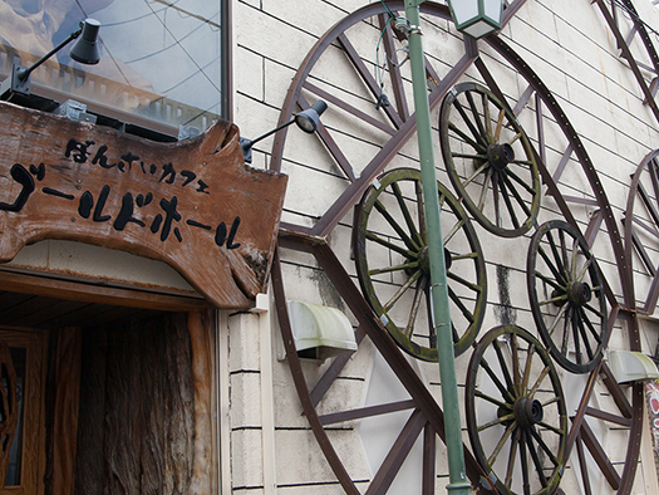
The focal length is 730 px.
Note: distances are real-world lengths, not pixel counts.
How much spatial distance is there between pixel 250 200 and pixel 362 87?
7.13ft

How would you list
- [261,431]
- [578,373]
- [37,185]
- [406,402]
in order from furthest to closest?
[578,373], [406,402], [261,431], [37,185]

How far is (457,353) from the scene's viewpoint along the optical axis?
21.7 ft

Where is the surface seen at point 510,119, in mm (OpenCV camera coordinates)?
(2089, -1473, 8374)

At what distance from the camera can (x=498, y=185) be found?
7920 mm

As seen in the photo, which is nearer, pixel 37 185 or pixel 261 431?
pixel 37 185

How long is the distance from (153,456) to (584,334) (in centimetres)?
501

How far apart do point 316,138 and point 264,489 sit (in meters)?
2.87

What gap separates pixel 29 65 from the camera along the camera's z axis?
15.5 ft

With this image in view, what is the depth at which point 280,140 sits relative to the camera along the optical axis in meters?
5.85

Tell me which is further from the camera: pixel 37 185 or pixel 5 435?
pixel 5 435

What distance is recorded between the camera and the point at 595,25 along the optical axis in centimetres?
1116

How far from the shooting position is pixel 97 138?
448cm

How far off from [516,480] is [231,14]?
4.93 meters

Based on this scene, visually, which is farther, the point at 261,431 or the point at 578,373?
the point at 578,373

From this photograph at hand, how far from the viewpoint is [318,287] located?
19.3ft

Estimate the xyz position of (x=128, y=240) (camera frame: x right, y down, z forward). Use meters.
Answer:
(-1.23, -0.04, 4.58)

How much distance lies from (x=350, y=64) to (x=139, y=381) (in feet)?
11.0

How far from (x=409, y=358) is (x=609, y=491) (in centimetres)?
342

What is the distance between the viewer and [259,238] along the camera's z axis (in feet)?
17.3

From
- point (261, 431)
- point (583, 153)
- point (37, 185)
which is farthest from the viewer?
point (583, 153)

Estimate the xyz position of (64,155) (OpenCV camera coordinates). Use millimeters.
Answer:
(-1536, -537, 4353)

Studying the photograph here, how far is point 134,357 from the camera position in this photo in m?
6.01
